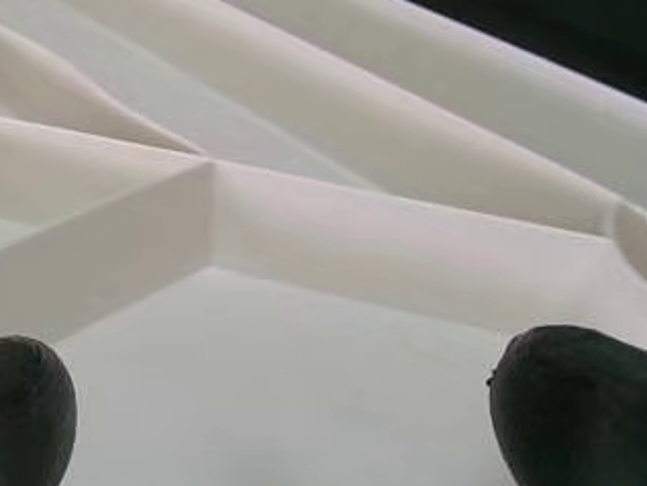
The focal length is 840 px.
Seen from the camera, which is farther off, the surface at (x=143, y=27) or the surface at (x=237, y=274)? Reply in plain English.
My answer is the surface at (x=143, y=27).

Is the surface at (x=286, y=121) or is the surface at (x=127, y=201) the farther one from the camera? Reply in plain English.
The surface at (x=286, y=121) is further.

Along the viewing direction, how far away is the surface at (x=309, y=374)? Reply in plain English.
Roughly 18.7 centimetres from the viewpoint.

How far is the surface at (x=198, y=188) from me, looking through this camera? Reply in plain English.
Around 20.8 centimetres.

